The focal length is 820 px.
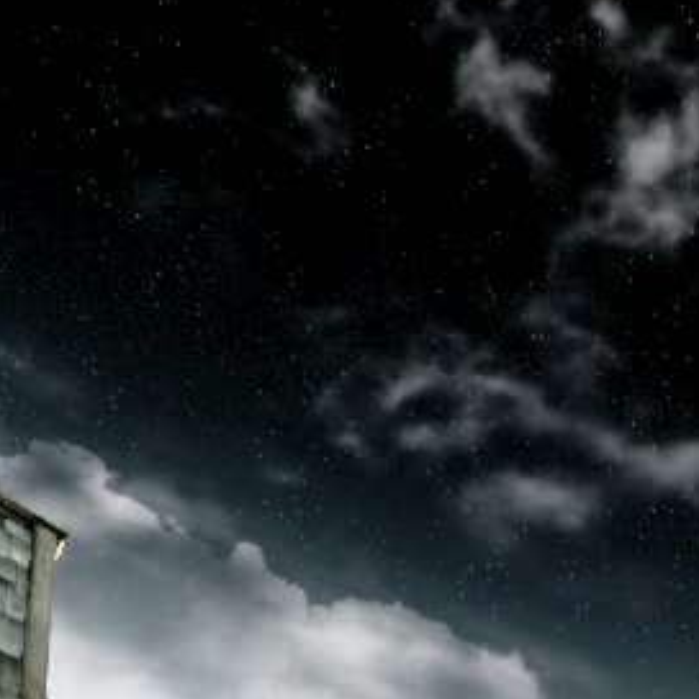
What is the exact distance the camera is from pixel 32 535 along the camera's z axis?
1396 centimetres

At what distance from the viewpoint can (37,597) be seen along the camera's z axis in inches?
513

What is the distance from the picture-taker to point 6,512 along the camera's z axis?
13.8 metres

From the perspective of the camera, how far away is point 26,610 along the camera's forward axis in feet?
41.8

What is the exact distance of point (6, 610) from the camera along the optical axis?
1245cm
